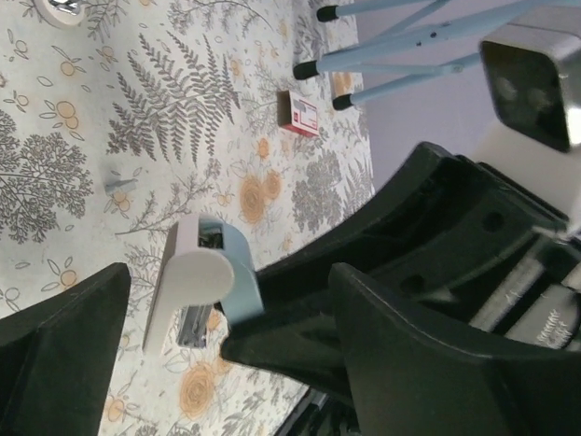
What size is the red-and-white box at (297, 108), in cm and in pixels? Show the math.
True size ≈ 4.2 cm
Edges: (297, 93), (297, 133)
Apparent size = 133 - 93 = 40 px
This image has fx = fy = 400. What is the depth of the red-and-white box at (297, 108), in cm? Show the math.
Depth = focal length × true size / apparent size = 400 × 4.2 / 40 = 42.0 cm
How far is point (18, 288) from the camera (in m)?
0.20
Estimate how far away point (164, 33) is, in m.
0.29
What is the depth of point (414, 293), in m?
0.14
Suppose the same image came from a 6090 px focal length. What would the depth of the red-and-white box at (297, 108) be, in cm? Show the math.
Depth = focal length × true size / apparent size = 6090 × 4.2 / 40 = 639.5 cm
